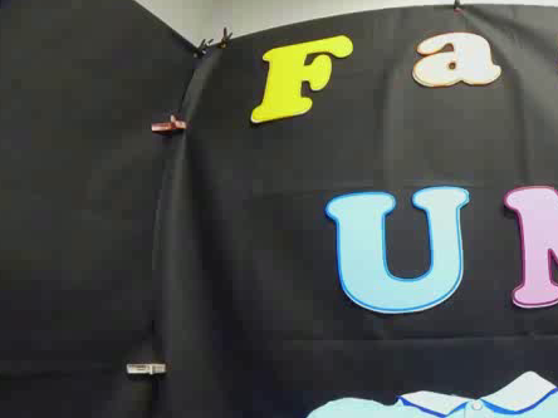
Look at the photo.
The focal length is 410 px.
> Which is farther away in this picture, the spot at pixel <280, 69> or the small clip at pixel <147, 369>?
the spot at pixel <280, 69>
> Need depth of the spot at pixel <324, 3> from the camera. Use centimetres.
about 122.6 cm
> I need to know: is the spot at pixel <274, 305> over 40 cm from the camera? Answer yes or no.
yes
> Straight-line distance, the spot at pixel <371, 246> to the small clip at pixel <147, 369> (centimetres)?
about 63.1 cm
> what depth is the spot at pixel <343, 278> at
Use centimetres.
about 88.9 cm
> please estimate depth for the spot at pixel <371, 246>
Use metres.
about 0.886 m
